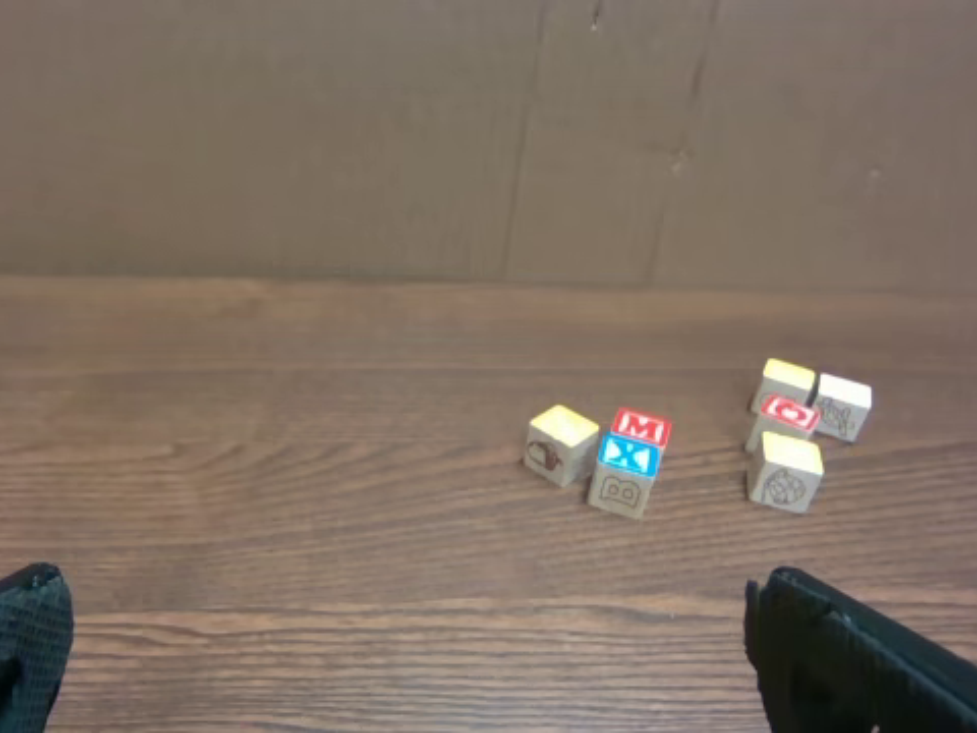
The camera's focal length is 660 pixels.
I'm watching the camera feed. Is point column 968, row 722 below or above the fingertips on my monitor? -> below
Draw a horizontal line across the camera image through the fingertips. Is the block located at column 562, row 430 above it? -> yes
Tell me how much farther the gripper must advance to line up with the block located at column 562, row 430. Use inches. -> 9.8 inches
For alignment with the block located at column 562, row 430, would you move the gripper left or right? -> right
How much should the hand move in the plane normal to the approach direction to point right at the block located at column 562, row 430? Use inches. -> right: 3.5 inches, then down: 4.9 inches
